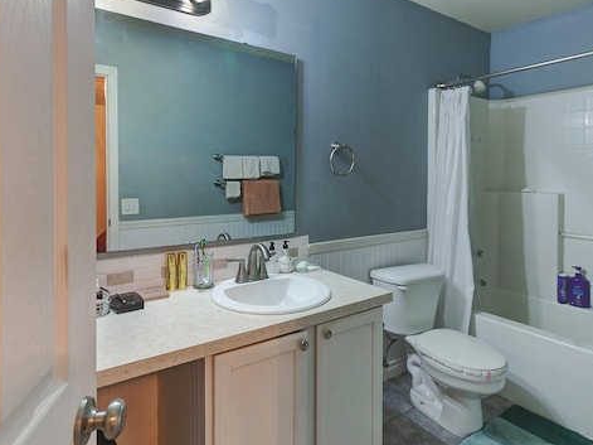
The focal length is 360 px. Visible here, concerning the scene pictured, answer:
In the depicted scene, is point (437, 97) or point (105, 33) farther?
point (437, 97)

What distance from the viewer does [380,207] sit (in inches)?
88.9

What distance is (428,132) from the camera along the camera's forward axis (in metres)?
2.47

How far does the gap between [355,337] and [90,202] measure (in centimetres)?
112

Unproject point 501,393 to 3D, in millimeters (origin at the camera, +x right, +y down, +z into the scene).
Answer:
(1212, 1011, 2225)

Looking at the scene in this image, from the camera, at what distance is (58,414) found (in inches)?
19.2

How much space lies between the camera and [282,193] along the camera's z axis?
72.2 inches

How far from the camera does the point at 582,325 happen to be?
240cm

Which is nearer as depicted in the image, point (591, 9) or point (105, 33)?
point (105, 33)

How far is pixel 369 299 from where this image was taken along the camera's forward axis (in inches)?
56.3

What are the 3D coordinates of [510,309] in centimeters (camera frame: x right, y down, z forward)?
(160, 65, 279)

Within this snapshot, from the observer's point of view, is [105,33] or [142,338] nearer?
[142,338]

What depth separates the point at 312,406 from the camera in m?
1.34

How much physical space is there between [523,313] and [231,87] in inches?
101

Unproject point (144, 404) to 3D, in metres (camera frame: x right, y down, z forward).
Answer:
(-0.63, 0.75, 1.52)

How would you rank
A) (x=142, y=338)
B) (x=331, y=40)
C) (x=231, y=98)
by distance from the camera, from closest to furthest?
(x=142, y=338) → (x=231, y=98) → (x=331, y=40)

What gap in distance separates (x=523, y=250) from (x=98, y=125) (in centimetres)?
282

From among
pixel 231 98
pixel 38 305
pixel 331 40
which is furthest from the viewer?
pixel 331 40

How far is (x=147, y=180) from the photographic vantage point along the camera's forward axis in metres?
1.45

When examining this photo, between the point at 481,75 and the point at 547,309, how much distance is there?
177 cm

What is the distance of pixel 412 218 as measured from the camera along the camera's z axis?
2.45m

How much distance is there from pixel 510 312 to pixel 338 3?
2.46m

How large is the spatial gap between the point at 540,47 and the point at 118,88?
9.30 ft
